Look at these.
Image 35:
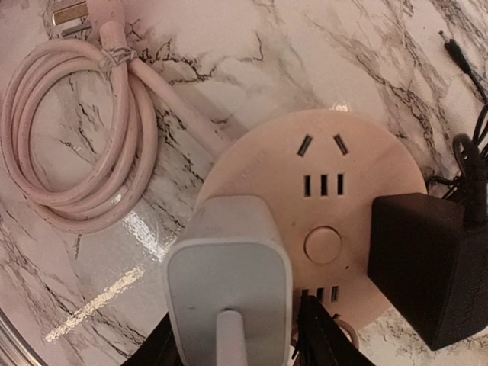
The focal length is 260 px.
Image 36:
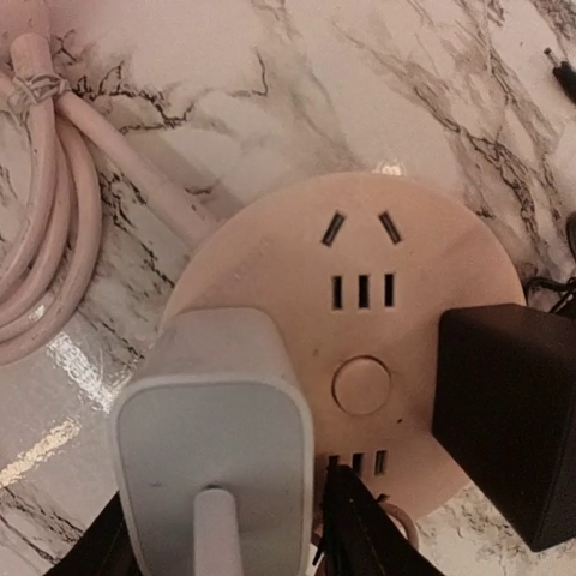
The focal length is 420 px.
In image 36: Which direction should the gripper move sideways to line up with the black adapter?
right

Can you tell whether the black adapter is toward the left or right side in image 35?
right

